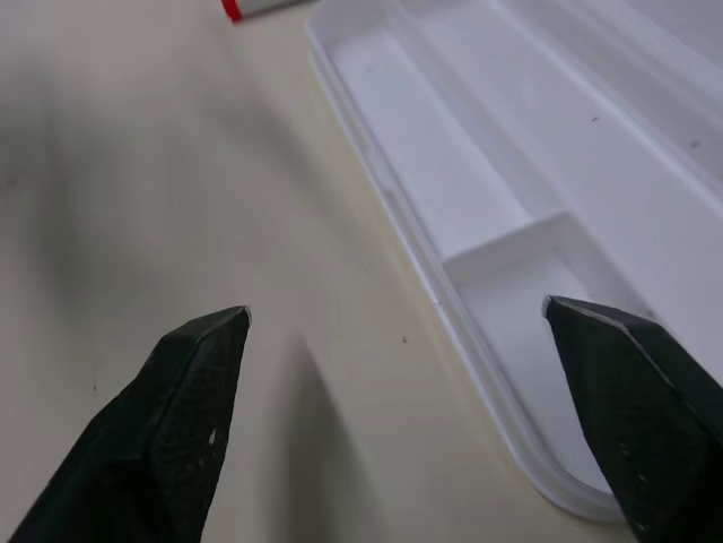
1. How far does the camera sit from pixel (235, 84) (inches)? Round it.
8 inches.
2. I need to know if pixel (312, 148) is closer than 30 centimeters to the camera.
Yes.
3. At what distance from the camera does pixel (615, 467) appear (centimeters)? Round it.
7 centimeters.
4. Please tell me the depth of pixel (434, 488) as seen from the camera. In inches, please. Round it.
4 inches.
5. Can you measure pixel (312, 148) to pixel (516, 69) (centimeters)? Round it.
9 centimeters.
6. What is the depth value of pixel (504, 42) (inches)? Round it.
7 inches.
